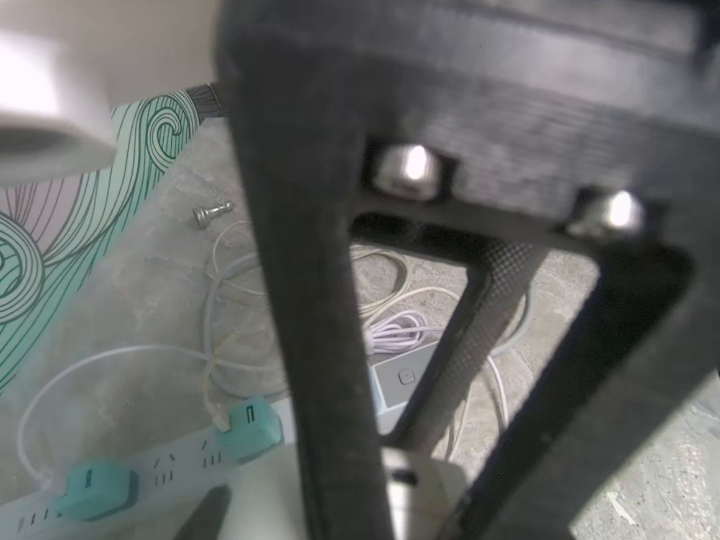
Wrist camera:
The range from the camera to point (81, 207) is 57.6 cm.
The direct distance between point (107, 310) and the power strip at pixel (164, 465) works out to 25.1 cm.
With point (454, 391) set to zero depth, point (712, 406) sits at 21.9 cm.
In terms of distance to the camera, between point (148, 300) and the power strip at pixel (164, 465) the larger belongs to point (148, 300).
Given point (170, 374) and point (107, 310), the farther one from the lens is point (107, 310).
